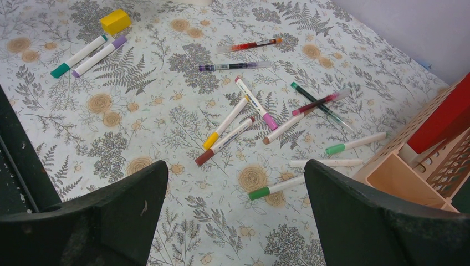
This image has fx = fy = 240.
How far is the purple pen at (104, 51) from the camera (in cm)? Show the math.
Physical size ≈ 12.3 cm
Endpoints: (73, 75), (125, 37)
Size in the image = √((125 - 73)² + (75 - 37)²) = 64 px
Depth = focal length × physical size / size in the image = 240 × 12.3 / 64 = 46.1 cm
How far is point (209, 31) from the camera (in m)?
0.51
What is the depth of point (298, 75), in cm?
47.8
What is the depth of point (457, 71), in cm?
49.0
